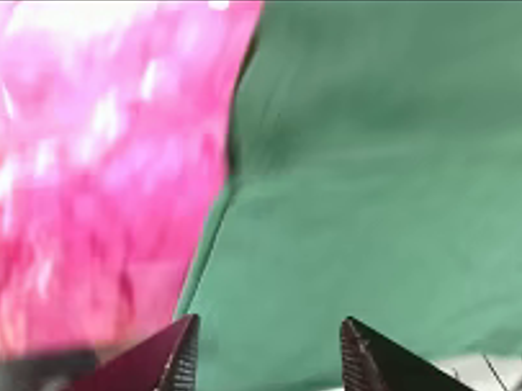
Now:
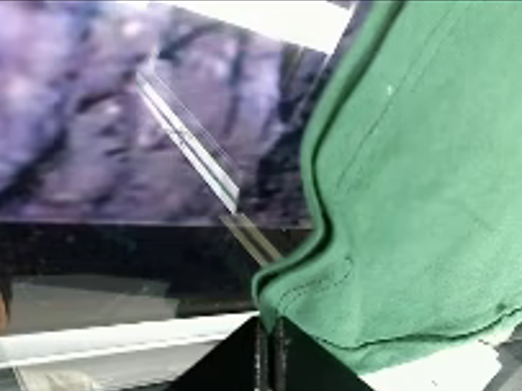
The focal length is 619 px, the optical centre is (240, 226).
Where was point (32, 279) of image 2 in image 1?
[54, 376]
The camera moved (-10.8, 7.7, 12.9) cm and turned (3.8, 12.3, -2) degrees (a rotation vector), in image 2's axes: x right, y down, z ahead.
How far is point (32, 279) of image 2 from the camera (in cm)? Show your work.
Same point in image 1: (54, 376)
Lens distortion: small
Corrected for the turn = (54, 376) rotated by (-3.8, -12.3, 2) degrees = (-116, 427)
Shift in x = -116 - 32 = -148 px
Pixels from centre = -116 - 240 = -356 px
Depth = (focal length * move right - pixels from centre * move ahead) / shift = (619 * (-10.8) - (-356) * 12.9) / (-148) = (-6685.2 - (-4592.4)) / (-148) = -2092.8 / (-148) = 14.1 cm
